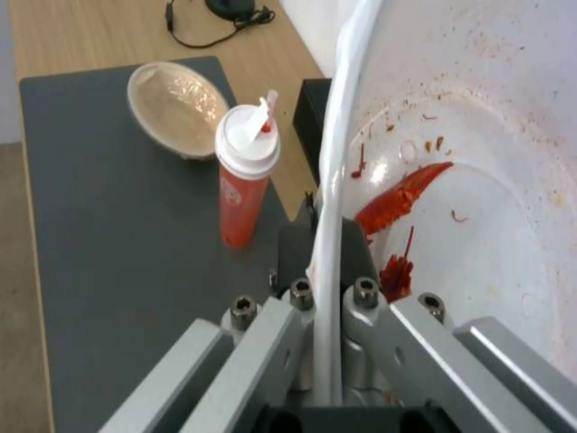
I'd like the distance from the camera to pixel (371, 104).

0.158 meters

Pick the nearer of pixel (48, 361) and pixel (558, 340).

pixel (558, 340)

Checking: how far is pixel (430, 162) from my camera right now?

0.168 meters

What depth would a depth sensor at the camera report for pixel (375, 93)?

0.157 meters

